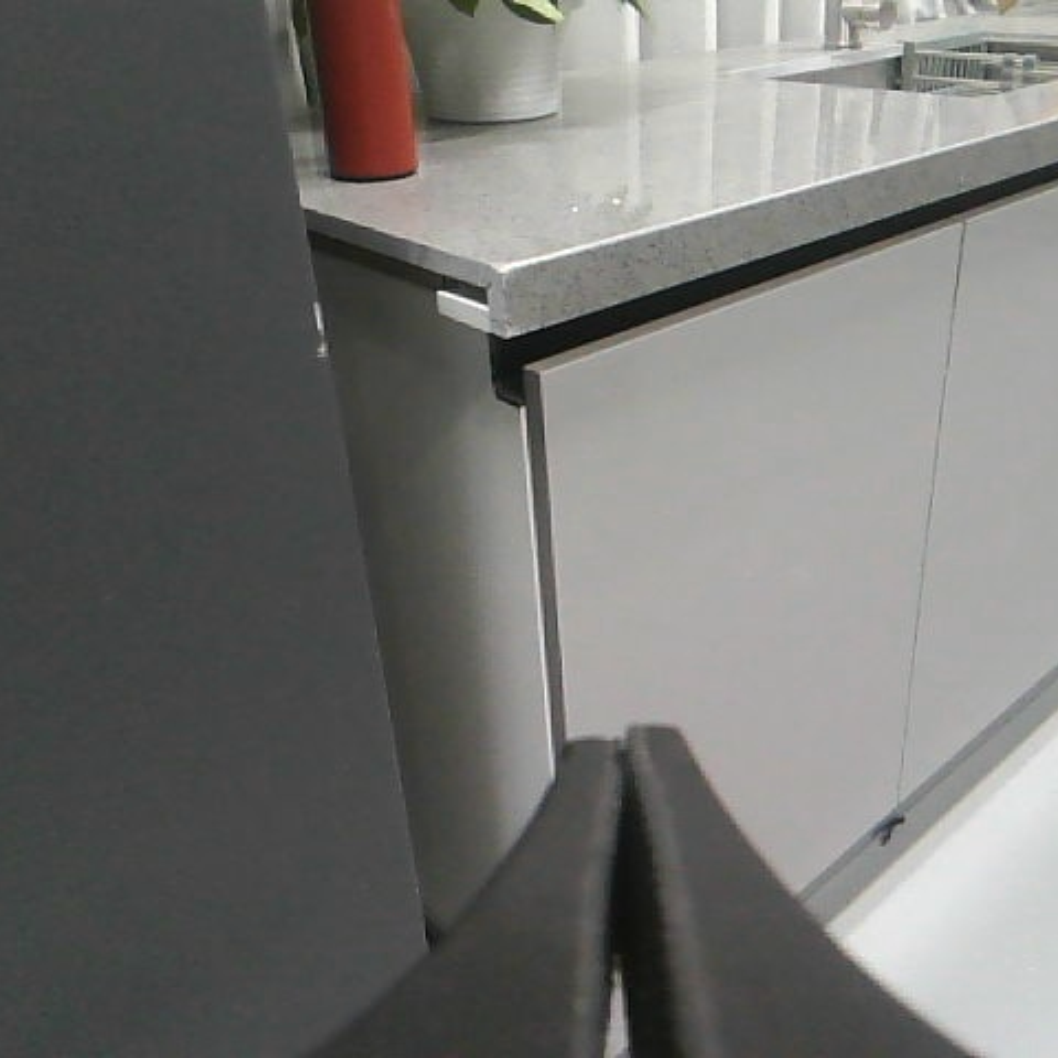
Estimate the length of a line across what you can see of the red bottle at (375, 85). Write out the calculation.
Real size: about 6.6 cm
Endpoints: (319, 94), (409, 81)
Size in pixels = sqrt((409 - 319)^2 + (94 - 81)^2) = 91 px
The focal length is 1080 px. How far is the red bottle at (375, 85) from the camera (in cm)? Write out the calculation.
Depth = focal length * real size / size in pixels = 1080 * 6.6 / 91 = 78.3 cm
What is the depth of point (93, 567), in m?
0.447
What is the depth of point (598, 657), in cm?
80.7
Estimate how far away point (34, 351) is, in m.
0.397
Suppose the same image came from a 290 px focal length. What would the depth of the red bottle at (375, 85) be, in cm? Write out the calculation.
Depth = focal length * real size / size in pixels = 290 * 6.6 / 91 = 21.0 cm
